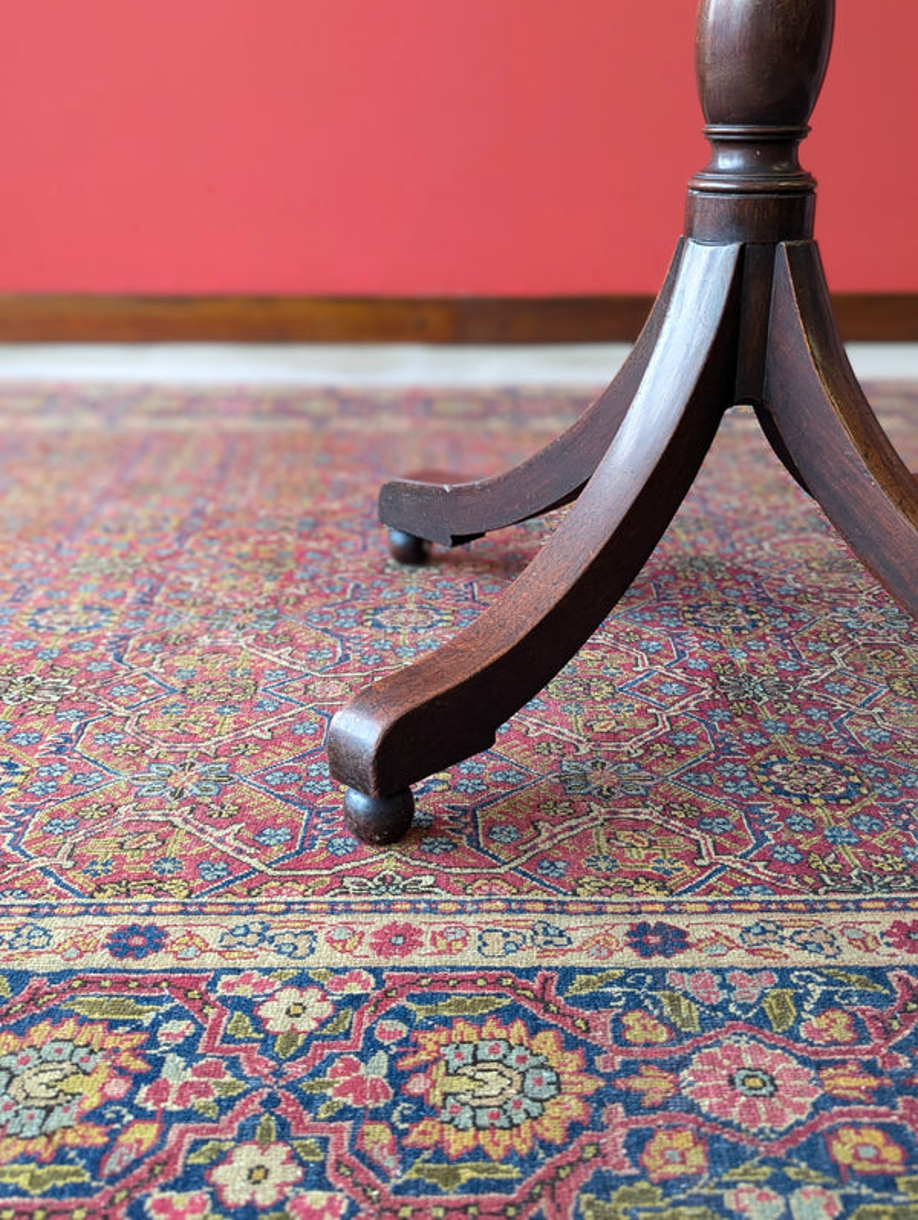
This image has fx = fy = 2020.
More than 500 mm between the camera and the spot at pixel 915,685? Yes or no?
Answer: Yes.
what is distance of the spot at pixel 458,671 to the camera
Measure in millimetres. Just the number.
Answer: 1107
the depth at the bun foot seen at 378,816? Measure in millimetres. Just the number.
Answer: 1099
How far is the wooden foot seen at 566,564 from me, looking through this camera? Measure in millimetres. Just the number.
Answer: 1154
